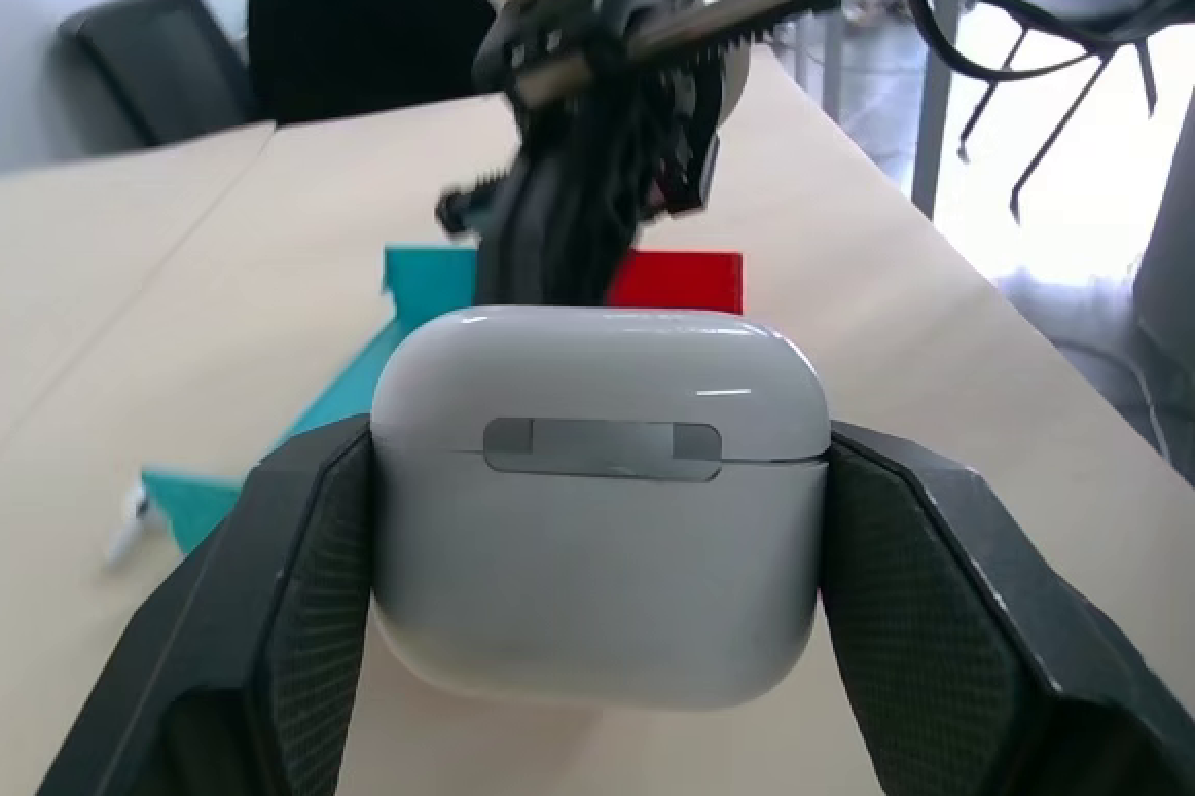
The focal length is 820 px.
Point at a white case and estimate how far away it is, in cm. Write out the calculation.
Position in the image: (601, 496)
Endpoints: (380, 498), (822, 515)
Apparent span = sqrt((822 - 380)^2 + (515 - 498)^2) = 442 px
Actual span ≈ 4.9 cm
Depth = focal length * actual span / apparent span = 820 * 4.9 / 442 = 9.1 cm
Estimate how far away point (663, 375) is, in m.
0.086
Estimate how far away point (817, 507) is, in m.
0.089
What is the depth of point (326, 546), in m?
0.076
